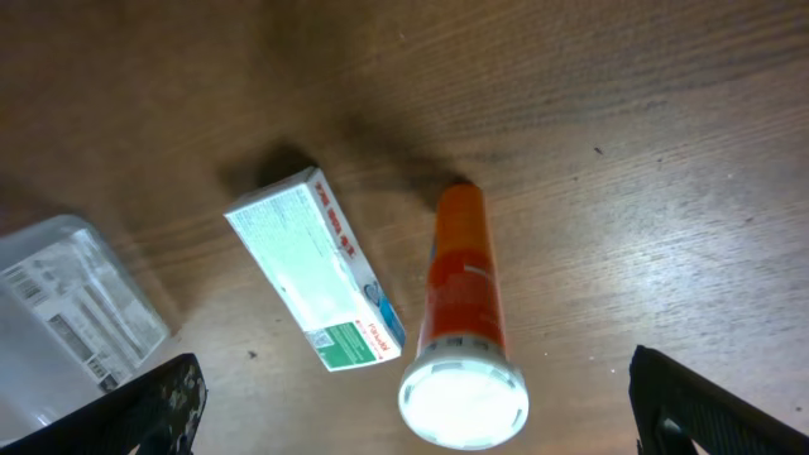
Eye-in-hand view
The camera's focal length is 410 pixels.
the white-and-green carton at (287, 221) depth:
8 in
